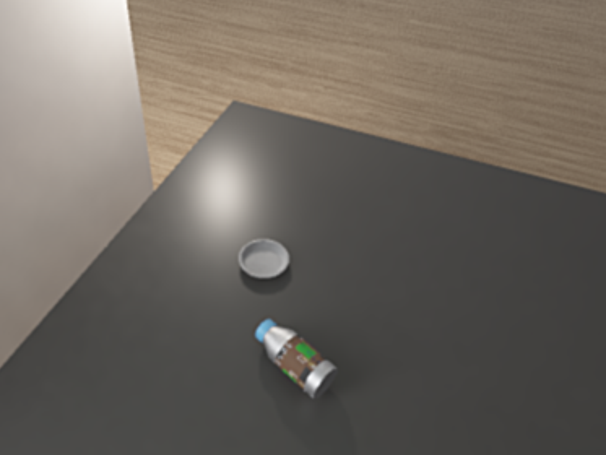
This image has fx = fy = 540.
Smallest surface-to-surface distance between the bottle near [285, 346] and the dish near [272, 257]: 9 cm
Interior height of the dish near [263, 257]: 1 cm
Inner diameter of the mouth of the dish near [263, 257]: 7 cm
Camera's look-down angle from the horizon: 45°
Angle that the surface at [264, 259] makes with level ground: 0°
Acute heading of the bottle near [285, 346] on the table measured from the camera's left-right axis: 42°
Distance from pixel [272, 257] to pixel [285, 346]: 19 cm
